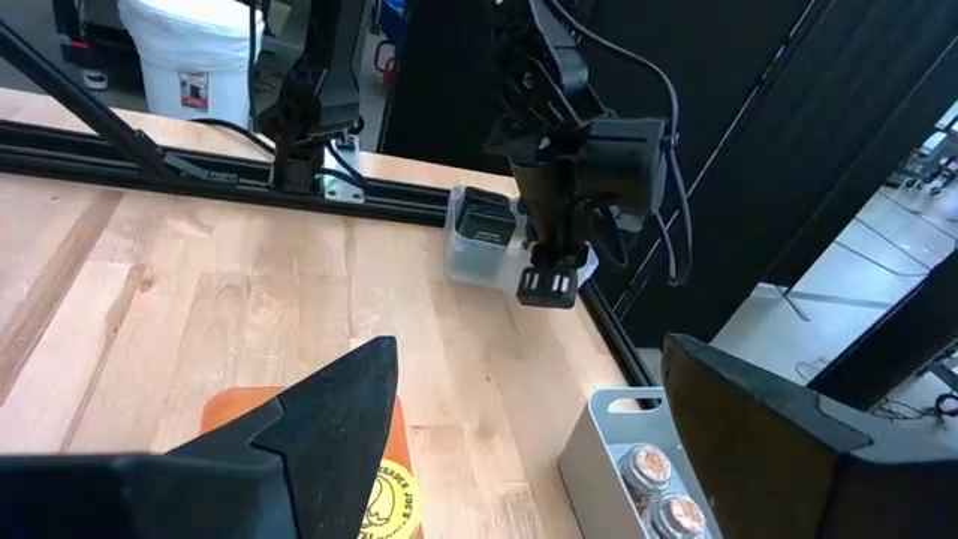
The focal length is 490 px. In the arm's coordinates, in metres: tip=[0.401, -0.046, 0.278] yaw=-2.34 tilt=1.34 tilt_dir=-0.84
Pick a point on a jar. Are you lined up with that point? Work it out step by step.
Jar: at (644, 464)
Going straight down, the gripper lands: below the picture
Offset right in the picture ≈ 0.183 m
Offset up in the picture ≈ 0.152 m
Picture right, in the arm's axes = (cos(yaw), sin(yaw)) = (cos(-2.34), sin(-2.34)) = (-0.696, -0.718)
Picture up, in the arm's axes = (-sin(yaw), cos(yaw)) = (0.718, -0.696)
Move = offset right · picture right + offset up · picture up = 0.183 · (-0.696, -0.718) + 0.152 · (0.718, -0.696) = (-0.018, -0.237) m
Goal = tip + move = (0.401, -0.046) + (-0.018, -0.237) = (0.383, -0.283) m
Distance to move = √((-0.018)² + (-0.237)²) = 0.238 m
Lined up (within 0.02 m)? 0.238 ≥ 0.02, so no
